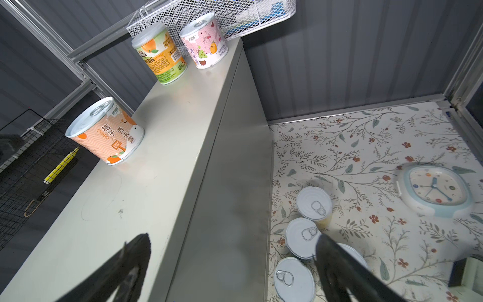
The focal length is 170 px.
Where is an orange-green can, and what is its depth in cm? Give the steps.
Position in the image: (153, 44)
Endpoints: (147, 64), (173, 43)
Size in the image = sqrt((173 - 147)**2 + (64 - 43)**2) = 33 px
Actual size ~ 6.7 cm
Distance = focal length * actual size / size in the image = 170 * 6.7 / 33 = 34.5 cm
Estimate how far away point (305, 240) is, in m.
0.351
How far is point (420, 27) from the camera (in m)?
0.400
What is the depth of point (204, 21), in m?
0.300
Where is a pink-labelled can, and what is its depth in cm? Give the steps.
Position in the image: (202, 37)
Endpoints: (188, 51), (221, 33)
Size in the image = sqrt((221 - 188)**2 + (51 - 33)**2) = 38 px
Actual size ~ 6.9 cm
Distance = focal length * actual size / size in the image = 170 * 6.9 / 38 = 30.9 cm
